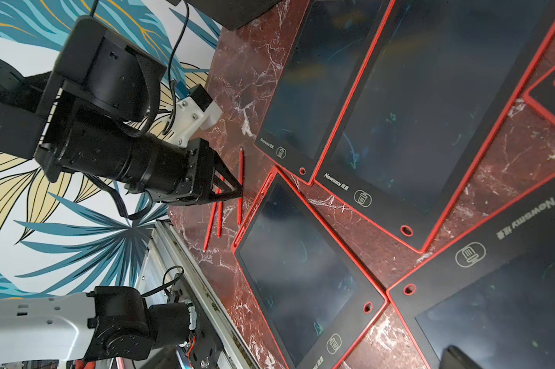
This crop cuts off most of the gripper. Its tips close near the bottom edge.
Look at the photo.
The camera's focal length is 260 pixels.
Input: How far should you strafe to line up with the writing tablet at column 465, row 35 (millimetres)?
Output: right: 126 millimeters
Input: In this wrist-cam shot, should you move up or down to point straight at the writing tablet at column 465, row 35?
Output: up
